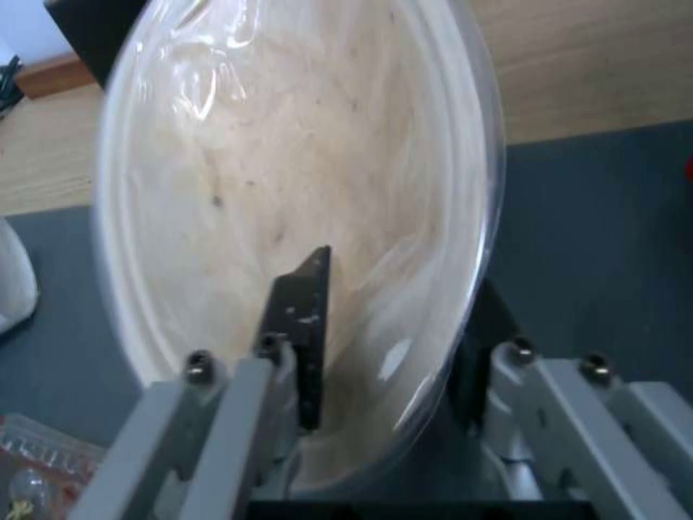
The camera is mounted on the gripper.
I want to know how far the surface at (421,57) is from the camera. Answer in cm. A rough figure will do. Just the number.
10
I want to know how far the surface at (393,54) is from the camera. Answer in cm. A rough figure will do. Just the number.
12
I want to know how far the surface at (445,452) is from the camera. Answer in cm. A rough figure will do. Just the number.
13
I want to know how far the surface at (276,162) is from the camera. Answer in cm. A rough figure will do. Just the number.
14
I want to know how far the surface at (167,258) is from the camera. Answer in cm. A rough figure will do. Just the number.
12
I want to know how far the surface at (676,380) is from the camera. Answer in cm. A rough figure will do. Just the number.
12
